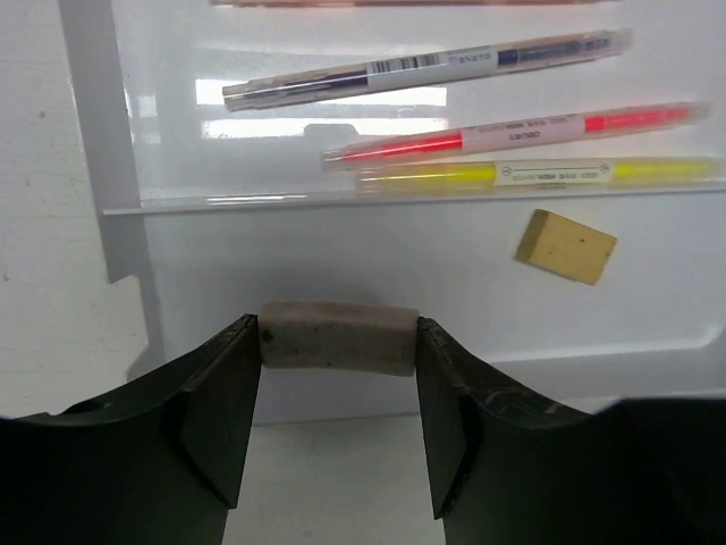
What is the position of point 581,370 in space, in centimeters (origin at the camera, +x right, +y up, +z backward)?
(10.8, -4.5, -21.0)

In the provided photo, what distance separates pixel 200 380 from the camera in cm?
9.0

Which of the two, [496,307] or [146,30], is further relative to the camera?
[496,307]

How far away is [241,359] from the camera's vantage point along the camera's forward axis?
0.12m

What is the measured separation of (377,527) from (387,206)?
16.1cm

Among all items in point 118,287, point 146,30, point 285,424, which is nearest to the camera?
point 146,30

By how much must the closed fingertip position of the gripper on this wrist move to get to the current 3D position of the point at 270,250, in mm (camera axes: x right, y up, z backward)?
(-29, 28, -33)

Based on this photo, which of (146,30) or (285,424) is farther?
(285,424)

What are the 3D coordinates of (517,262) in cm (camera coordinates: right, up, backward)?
(7.0, 0.6, -19.1)

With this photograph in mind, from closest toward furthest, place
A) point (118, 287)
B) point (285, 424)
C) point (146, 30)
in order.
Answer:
1. point (146, 30)
2. point (118, 287)
3. point (285, 424)

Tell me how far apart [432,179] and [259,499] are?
169mm

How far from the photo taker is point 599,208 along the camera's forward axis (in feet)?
0.62

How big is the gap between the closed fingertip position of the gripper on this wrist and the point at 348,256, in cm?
4.4

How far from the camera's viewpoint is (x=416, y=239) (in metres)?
0.19

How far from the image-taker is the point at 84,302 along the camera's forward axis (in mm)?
184

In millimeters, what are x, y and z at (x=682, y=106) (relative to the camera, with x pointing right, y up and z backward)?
(132, 69, -178)

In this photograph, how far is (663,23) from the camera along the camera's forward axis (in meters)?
0.17

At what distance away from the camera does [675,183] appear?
0.603 feet

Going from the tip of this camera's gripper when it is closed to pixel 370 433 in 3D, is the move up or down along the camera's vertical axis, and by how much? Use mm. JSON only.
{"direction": "down", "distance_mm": 57}

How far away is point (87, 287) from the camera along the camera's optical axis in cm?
18.3

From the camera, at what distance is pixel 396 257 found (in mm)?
187

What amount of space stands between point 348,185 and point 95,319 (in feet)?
0.39

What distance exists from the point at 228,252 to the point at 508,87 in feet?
0.42

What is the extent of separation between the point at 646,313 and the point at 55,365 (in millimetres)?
264

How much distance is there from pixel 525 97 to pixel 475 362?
0.402 feet

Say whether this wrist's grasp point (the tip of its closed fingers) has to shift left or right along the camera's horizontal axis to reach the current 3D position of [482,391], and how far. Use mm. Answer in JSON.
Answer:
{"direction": "right", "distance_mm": 30}

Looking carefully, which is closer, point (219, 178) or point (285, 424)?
point (219, 178)
